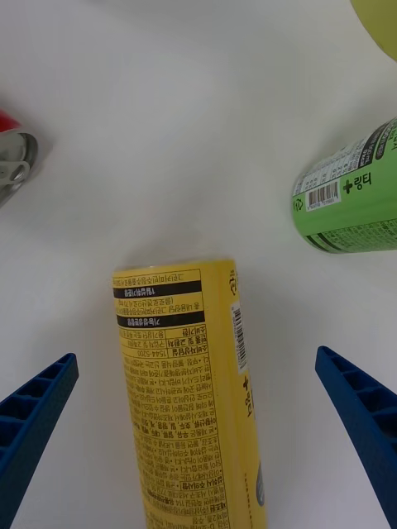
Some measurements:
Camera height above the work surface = 20.1 cm
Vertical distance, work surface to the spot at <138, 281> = 5.8 cm
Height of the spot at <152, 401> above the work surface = 5.7 cm
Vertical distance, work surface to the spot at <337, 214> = 4.9 cm
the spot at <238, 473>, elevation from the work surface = 6.2 cm
